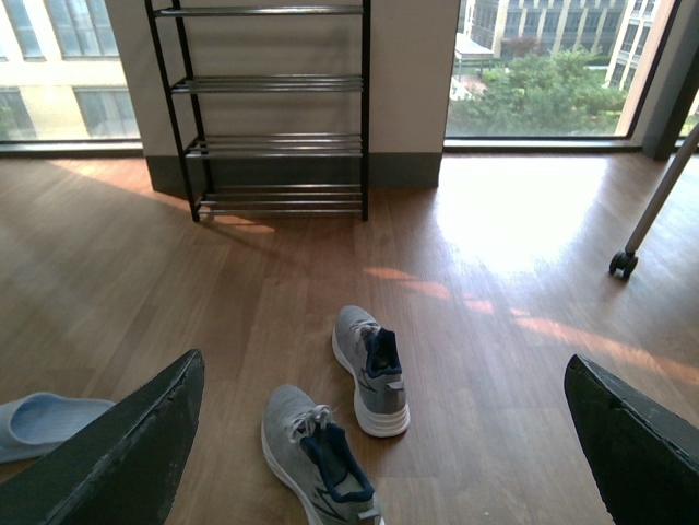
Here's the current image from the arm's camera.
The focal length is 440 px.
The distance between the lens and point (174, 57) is 114 centimeters.
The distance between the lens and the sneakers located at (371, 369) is 64 centimeters.
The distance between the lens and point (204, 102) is 123 centimeters.
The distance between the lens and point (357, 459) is 63 centimeters.
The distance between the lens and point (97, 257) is 106 centimeters.
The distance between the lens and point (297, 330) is 85 centimeters.
